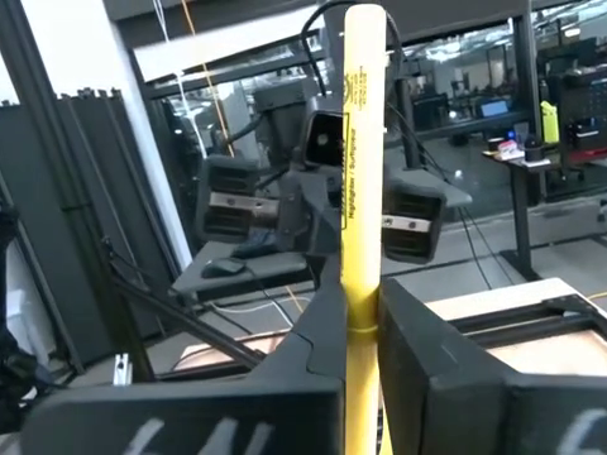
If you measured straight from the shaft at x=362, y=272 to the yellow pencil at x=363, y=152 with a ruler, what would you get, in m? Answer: Straight-line distance, the shaft at x=362, y=272 to the yellow pencil at x=363, y=152: 0.030 m.
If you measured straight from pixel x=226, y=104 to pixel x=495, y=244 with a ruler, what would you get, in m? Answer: Straight-line distance, pixel x=226, y=104 to pixel x=495, y=244: 2.465 m.
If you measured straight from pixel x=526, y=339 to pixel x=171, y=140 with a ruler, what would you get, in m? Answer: Straight-line distance, pixel x=526, y=339 to pixel x=171, y=140: 3.478 m.
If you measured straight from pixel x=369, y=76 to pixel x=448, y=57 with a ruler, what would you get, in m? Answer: Straight-line distance, pixel x=369, y=76 to pixel x=448, y=57: 3.722 m.
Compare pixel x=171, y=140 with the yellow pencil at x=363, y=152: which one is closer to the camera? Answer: Between pixel x=171, y=140 and the yellow pencil at x=363, y=152, the lens is nearest to the yellow pencil at x=363, y=152.
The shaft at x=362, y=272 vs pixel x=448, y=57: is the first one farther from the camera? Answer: No.
